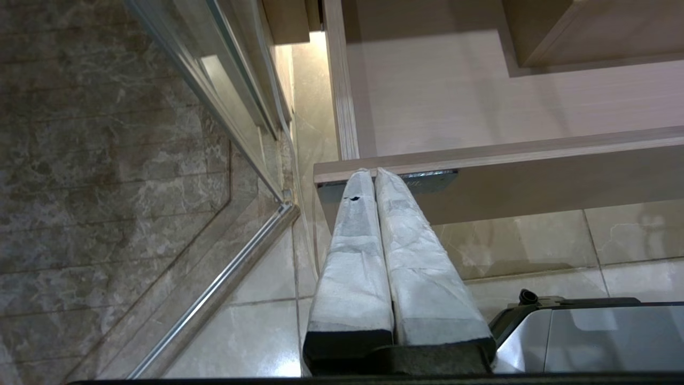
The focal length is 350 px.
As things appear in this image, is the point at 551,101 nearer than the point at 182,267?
Yes

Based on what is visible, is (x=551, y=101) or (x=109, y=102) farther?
(x=109, y=102)

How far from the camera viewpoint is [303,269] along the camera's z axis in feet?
2.091

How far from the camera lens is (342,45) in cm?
34.7

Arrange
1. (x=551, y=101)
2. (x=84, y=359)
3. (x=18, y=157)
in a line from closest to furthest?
(x=551, y=101) → (x=84, y=359) → (x=18, y=157)

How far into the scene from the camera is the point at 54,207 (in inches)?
25.44

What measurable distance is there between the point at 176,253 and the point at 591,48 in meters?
0.706

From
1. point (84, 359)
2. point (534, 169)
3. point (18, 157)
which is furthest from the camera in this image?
point (18, 157)

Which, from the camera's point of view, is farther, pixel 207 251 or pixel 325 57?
pixel 325 57

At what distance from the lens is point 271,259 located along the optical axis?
641mm

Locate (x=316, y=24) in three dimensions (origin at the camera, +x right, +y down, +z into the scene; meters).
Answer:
(-0.035, -0.245, 0.498)

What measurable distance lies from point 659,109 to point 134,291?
33.12 inches

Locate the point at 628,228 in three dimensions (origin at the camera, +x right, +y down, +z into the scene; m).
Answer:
(0.556, 0.060, 0.673)

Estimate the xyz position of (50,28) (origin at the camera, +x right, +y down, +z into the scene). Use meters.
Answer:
(-0.626, -0.364, 0.762)

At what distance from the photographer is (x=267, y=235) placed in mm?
623

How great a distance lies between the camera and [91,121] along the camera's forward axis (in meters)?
0.696

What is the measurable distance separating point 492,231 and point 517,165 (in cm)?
46.4

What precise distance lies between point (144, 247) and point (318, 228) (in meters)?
0.311

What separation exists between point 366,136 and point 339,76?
0.132 m

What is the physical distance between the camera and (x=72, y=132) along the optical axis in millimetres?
689

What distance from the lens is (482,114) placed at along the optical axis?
464 mm

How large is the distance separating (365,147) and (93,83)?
0.628m

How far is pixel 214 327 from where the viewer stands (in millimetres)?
606
